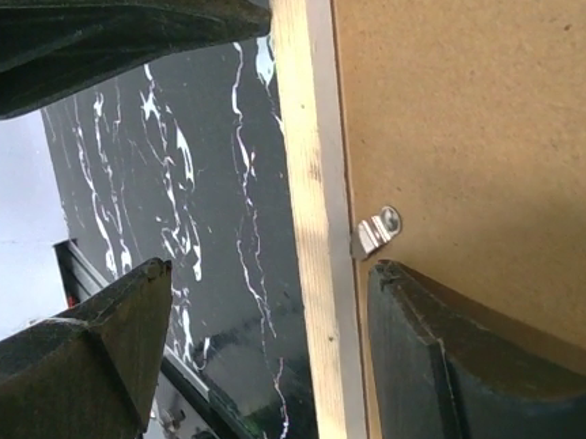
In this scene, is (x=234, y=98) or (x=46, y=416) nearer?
(x=46, y=416)

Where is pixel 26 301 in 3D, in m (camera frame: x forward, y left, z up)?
(0.546, 0.246, -0.075)

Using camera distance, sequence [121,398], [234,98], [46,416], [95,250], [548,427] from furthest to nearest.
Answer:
[95,250] → [234,98] → [121,398] → [46,416] → [548,427]

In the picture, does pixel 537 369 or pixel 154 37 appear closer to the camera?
pixel 537 369

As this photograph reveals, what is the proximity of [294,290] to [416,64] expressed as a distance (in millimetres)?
112

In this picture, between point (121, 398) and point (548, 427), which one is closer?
point (548, 427)

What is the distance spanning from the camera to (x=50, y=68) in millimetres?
151

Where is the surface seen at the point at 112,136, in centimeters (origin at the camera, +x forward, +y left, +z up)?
(34.5, 10.6, 4.9)

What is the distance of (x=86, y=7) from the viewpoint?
0.13m

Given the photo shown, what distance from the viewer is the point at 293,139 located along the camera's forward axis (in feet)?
0.51

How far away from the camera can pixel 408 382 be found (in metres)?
0.10

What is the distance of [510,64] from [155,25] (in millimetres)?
81

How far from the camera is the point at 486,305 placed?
129mm

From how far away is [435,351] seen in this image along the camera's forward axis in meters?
0.09

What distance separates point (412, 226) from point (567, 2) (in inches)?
2.41

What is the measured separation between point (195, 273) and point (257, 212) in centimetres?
8.6

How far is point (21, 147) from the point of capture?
1.650 feet

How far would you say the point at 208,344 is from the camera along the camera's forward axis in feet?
1.01

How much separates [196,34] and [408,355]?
0.313 ft

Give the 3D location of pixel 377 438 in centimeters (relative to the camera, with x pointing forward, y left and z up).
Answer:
(17.7, -2.5, -6.5)

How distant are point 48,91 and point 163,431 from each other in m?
0.32

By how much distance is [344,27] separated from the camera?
0.14 metres

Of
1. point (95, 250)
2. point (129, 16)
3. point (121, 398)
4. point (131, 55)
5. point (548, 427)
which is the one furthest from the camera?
point (95, 250)
